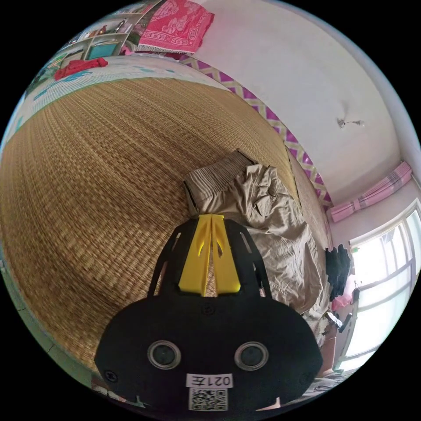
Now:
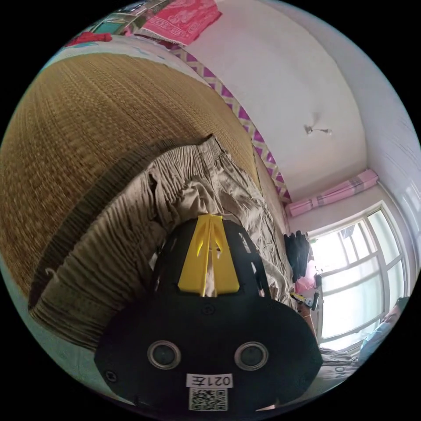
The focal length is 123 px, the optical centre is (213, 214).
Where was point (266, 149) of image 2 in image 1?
[301, 149]
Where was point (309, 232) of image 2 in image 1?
[351, 240]
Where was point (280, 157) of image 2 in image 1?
[317, 156]
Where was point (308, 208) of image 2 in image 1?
[351, 212]
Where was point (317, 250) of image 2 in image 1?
[358, 260]
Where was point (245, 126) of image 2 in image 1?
[275, 127]
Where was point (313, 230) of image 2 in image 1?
[355, 237]
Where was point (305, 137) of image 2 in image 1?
[338, 131]
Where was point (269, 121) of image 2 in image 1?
[299, 118]
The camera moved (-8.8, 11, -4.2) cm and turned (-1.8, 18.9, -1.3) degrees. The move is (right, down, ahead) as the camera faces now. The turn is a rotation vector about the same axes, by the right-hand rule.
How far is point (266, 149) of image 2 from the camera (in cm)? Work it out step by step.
In image 1: (301, 149)
Lens distortion: too large to triangulate
Depth: about 245.3 cm
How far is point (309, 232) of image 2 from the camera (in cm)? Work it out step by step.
In image 1: (351, 240)
Lens distortion: too large to triangulate
Depth: about 249.7 cm
